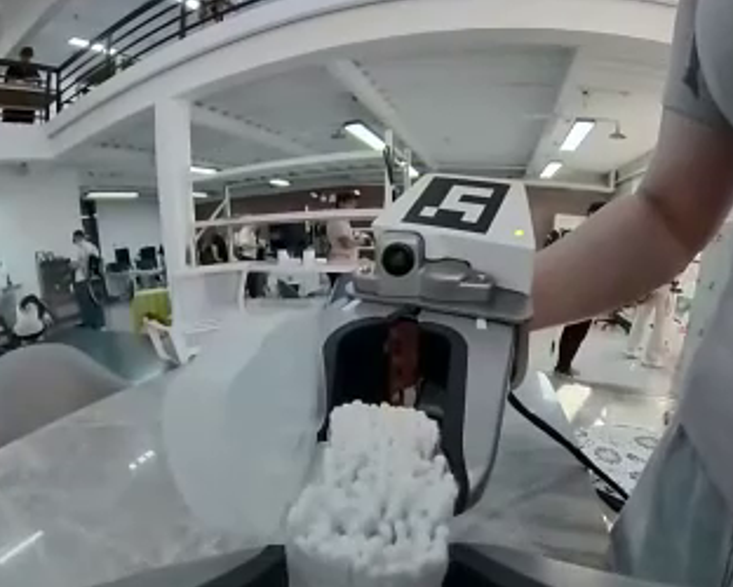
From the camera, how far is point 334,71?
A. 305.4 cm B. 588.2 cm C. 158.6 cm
A. 305.4 cm

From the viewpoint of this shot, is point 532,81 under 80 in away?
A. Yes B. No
B. No

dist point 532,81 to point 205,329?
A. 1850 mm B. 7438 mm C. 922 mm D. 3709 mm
D. 3709 mm

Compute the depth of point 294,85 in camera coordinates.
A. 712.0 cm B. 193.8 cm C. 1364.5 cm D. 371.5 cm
D. 371.5 cm

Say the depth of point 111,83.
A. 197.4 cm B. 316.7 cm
B. 316.7 cm

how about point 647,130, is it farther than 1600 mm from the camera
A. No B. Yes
B. Yes

